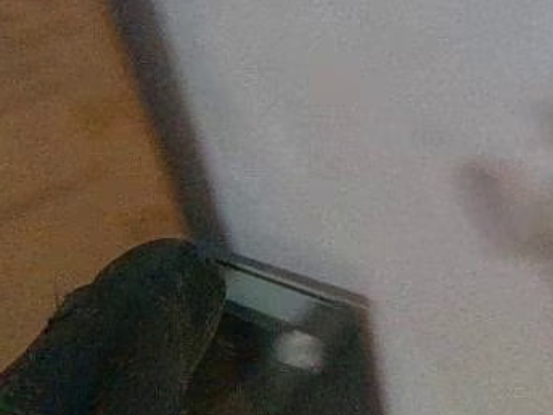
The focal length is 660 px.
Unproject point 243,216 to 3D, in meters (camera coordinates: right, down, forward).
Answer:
(-0.025, 0.008, 0.530)

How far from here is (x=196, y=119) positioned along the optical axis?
492 millimetres

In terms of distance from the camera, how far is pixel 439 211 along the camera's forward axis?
1.314 feet

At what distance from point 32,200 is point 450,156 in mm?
248

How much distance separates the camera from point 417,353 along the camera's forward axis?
501 millimetres

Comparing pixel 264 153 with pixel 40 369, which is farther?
pixel 264 153

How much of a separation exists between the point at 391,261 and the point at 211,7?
205 millimetres

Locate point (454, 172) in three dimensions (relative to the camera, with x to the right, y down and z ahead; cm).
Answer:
(10.4, -2.0, 37.6)

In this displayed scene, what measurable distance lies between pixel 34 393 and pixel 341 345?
40.4 centimetres

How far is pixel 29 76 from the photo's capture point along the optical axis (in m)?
0.38

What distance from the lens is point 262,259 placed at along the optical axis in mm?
550

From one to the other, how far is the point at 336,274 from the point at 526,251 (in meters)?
0.17

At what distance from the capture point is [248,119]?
460mm

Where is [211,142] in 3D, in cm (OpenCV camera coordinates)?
(-4.7, -4.7, 49.8)

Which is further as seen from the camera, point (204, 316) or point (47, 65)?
point (47, 65)

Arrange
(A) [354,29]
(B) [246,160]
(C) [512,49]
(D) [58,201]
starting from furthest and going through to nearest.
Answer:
1. (B) [246,160]
2. (D) [58,201]
3. (A) [354,29]
4. (C) [512,49]

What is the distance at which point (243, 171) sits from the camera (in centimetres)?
49.6

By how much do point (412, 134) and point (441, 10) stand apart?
0.08 meters

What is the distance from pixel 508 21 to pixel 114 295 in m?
0.28

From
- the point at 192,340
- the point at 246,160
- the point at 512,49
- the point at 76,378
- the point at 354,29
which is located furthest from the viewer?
the point at 246,160

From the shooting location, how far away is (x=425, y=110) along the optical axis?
0.36 metres

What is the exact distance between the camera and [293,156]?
0.45 m

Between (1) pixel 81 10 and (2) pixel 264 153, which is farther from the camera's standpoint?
(2) pixel 264 153
